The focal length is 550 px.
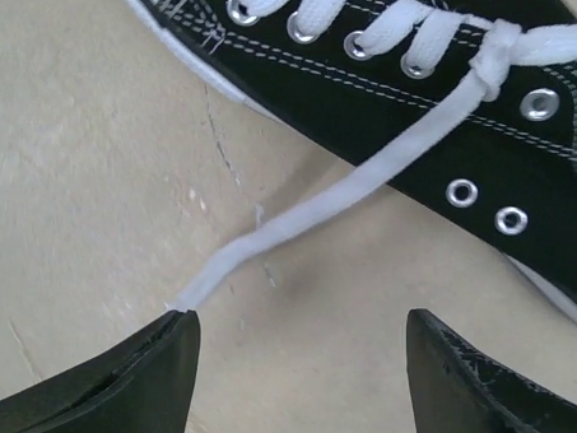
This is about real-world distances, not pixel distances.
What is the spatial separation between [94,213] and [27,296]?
4.1 cm

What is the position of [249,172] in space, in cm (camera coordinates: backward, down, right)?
(-19.6, -1.5, -1.4)

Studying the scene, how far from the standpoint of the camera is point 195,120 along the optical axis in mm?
195

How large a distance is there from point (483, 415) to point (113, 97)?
0.538 ft

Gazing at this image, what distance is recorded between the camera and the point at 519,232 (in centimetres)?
16.1

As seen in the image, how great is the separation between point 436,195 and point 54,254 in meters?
0.138

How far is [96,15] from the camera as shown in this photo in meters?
0.191

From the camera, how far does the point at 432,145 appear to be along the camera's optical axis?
0.158 metres

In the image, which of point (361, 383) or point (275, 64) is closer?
point (275, 64)

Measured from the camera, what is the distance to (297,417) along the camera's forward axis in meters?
0.210

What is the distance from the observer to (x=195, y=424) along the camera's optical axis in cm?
21.3

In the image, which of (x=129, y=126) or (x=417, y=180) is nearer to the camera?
(x=417, y=180)

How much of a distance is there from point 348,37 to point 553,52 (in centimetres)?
5.3

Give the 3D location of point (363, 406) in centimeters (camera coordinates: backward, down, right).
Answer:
(-20.8, 7.4, 2.9)

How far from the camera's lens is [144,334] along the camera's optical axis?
0.120 meters

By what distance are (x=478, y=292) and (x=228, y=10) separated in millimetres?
130

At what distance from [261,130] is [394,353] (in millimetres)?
96

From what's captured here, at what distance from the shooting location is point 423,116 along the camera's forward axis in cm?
15.2

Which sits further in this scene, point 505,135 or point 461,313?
point 461,313

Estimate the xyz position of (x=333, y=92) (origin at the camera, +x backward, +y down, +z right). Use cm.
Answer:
(-15.9, -3.6, 1.3)

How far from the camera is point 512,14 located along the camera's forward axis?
0.519ft
